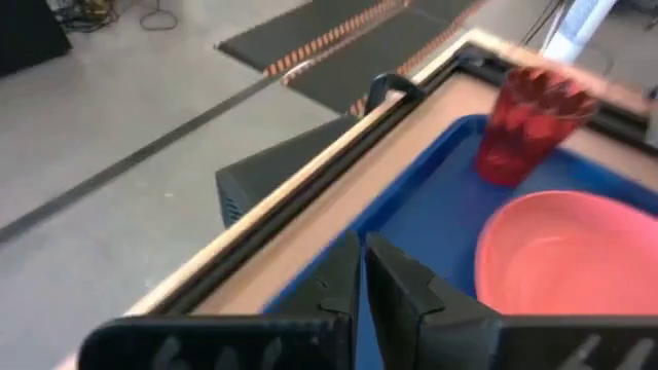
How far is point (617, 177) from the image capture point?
1.472ft

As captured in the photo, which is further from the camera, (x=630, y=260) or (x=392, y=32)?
(x=392, y=32)

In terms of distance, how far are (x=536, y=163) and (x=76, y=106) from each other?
2.433m

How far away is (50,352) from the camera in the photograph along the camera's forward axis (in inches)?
45.39

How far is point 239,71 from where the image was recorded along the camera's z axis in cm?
231.1

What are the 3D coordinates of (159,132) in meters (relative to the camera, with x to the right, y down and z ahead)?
(-0.982, -0.327, 1.887)

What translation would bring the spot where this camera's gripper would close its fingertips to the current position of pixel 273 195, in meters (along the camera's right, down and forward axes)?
(-0.080, -0.011, 0.289)

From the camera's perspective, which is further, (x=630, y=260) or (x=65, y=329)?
(x=65, y=329)

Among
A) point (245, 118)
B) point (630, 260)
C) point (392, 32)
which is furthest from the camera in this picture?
point (392, 32)

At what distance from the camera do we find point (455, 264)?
363 millimetres

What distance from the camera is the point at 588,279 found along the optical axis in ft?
1.128

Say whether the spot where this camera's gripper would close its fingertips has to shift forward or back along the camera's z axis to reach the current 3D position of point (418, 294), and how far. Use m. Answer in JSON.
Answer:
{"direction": "back", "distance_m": 0.045}

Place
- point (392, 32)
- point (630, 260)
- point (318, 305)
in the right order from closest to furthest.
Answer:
point (318, 305) < point (630, 260) < point (392, 32)

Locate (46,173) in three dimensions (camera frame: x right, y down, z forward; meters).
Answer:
(-1.443, -0.082, 1.665)

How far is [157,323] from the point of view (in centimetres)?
3.5

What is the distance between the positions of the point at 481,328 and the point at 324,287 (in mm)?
36

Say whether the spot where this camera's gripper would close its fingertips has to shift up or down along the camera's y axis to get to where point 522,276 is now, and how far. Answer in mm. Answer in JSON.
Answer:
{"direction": "down", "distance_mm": 73}

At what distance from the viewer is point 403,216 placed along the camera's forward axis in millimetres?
400

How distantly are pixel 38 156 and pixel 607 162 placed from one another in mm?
2323

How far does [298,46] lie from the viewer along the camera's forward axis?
2.568 m

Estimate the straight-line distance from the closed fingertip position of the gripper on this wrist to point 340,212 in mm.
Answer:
301

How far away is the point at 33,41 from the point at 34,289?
5.778 feet

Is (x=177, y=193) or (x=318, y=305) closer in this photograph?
(x=318, y=305)

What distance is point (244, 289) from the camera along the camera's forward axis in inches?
13.13

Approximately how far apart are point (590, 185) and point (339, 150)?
1.183 ft

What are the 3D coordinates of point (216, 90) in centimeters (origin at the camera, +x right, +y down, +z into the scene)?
(-75.0, -63.8, 215.1)

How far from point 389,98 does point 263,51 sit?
2214 millimetres
